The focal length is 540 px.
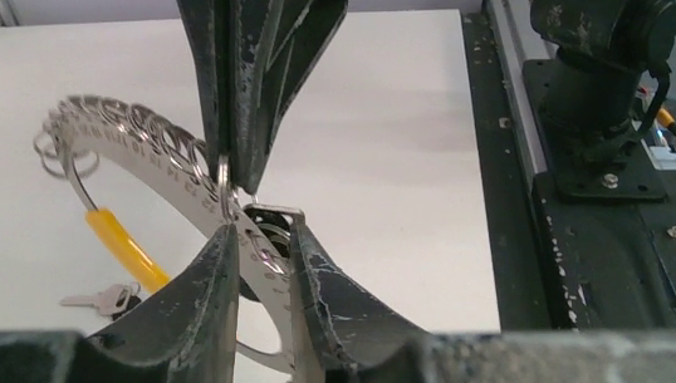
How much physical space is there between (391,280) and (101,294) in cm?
20.3

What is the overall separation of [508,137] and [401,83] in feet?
0.396

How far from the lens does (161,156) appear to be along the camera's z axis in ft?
0.557

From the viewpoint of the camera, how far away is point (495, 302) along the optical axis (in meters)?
0.357

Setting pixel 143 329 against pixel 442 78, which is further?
pixel 442 78

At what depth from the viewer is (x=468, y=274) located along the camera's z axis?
37.4 centimetres

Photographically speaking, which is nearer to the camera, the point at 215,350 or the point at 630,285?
the point at 215,350

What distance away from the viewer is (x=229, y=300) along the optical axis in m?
0.110

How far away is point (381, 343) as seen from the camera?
73 mm

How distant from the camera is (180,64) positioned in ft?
2.038

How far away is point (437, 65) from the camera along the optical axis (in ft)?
1.907

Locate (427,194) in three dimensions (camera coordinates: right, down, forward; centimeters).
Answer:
(6.8, 0.2, 43.4)

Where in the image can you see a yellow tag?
(125, 251)

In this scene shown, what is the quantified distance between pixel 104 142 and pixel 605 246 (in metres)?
0.331

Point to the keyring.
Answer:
(136, 140)

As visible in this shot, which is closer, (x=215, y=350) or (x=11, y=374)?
(x=11, y=374)

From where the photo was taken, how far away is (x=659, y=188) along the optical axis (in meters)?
0.414

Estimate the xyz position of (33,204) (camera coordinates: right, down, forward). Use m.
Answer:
(-0.267, 0.011, 0.446)
